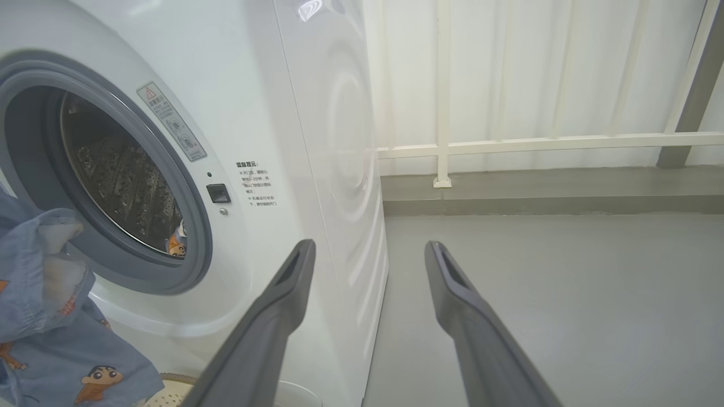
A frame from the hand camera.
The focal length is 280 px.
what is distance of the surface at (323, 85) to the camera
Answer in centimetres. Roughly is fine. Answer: Looks like 33 cm.
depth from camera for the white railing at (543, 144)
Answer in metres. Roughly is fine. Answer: 1.03 m from the camera.
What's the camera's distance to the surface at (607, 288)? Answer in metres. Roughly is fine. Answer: I'd say 0.68 m.
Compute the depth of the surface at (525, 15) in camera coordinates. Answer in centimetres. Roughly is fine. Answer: I'd estimate 87 cm.
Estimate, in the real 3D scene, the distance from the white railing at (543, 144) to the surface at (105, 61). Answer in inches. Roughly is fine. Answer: Close to 47 in.
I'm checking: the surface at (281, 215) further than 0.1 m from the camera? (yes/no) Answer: Yes
